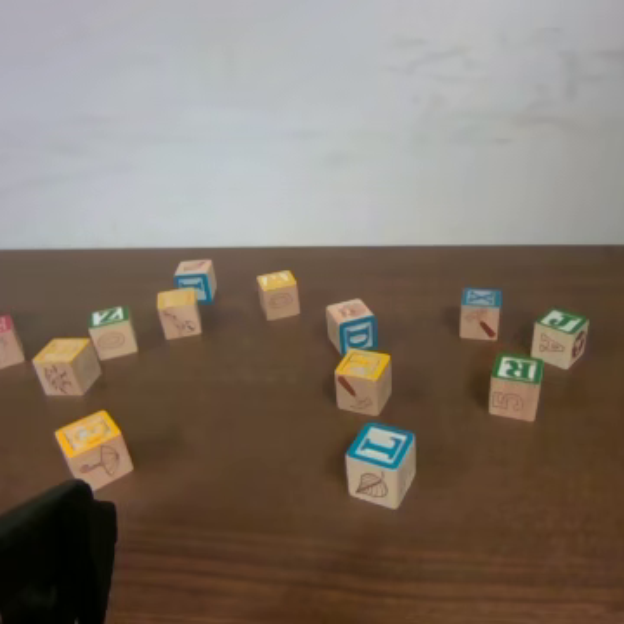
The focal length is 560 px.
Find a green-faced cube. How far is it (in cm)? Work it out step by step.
Pixel: (560, 331)
Opposite edges: (535, 331), (585, 345)
Size in the image = sqrt((585 - 535)^2 + (345 - 331)^2) = 52 px
Physical size: about 4.0 cm
Distance = focal length * physical size / size in the image = 560 * 4.0 / 52 = 43.1 cm
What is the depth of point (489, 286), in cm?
55.3
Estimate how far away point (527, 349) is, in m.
0.457
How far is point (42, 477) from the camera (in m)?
0.350
